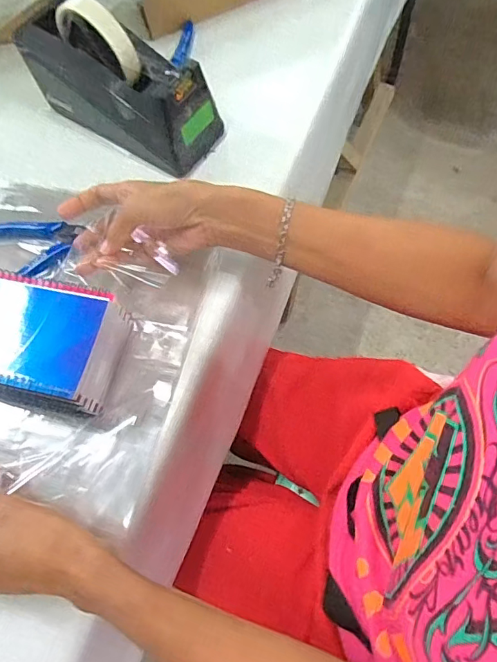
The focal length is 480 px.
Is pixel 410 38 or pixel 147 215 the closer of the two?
pixel 147 215

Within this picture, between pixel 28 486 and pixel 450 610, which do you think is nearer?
pixel 450 610

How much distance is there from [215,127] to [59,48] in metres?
0.161

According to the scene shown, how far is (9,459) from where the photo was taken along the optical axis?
0.388 meters

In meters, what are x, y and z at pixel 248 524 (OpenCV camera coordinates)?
(0.000, 0.221, 0.549)

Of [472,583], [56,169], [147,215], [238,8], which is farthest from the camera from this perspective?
[238,8]

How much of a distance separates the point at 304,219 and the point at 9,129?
0.380 metres

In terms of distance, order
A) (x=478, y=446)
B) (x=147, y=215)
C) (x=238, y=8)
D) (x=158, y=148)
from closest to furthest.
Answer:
(x=478, y=446)
(x=147, y=215)
(x=158, y=148)
(x=238, y=8)

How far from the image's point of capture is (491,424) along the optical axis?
10.09 inches

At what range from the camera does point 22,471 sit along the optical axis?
381 millimetres

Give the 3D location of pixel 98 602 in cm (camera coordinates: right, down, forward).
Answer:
(-9.4, 17.0, 30.0)

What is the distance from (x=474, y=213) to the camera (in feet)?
4.444

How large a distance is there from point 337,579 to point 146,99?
46.1 centimetres

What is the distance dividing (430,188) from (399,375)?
101.1cm

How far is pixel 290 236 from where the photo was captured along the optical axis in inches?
14.85

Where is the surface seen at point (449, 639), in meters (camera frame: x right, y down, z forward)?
(0.090, 0.139, 0.215)

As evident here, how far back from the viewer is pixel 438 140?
143.8cm

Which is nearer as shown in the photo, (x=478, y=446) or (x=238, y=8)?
(x=478, y=446)

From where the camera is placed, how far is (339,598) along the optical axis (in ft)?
1.357

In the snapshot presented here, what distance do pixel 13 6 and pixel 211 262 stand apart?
35.1 cm

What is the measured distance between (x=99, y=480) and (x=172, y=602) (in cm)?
11.9

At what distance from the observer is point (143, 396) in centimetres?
41.0

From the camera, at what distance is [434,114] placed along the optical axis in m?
1.488
